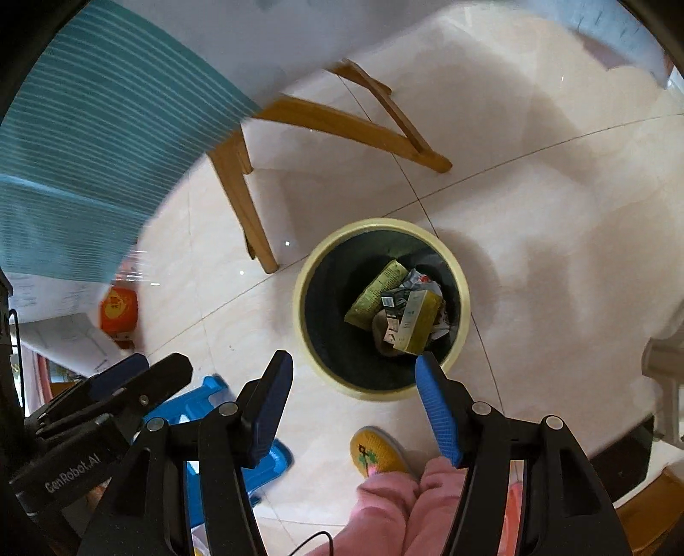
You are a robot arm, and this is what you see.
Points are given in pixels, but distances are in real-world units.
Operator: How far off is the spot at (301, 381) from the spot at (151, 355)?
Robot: approx 0.921 meters
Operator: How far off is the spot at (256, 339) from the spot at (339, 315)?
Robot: approx 0.357 meters
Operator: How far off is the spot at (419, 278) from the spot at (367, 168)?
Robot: approx 0.330 meters
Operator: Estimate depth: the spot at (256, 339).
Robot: The depth is 0.715 meters.
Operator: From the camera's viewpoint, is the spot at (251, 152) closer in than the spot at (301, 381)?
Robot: Nope
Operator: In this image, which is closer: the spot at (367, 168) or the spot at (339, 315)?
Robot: The nearer one is the spot at (339, 315).
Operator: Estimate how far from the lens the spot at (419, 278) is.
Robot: 0.497 meters, roughly.
